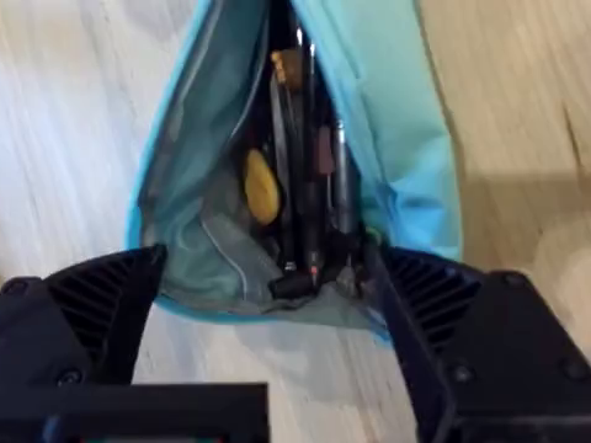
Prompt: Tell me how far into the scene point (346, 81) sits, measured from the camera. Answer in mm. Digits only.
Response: 162

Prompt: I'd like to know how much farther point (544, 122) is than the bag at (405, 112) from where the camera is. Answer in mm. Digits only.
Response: 30

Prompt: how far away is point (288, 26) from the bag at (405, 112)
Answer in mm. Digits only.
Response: 71

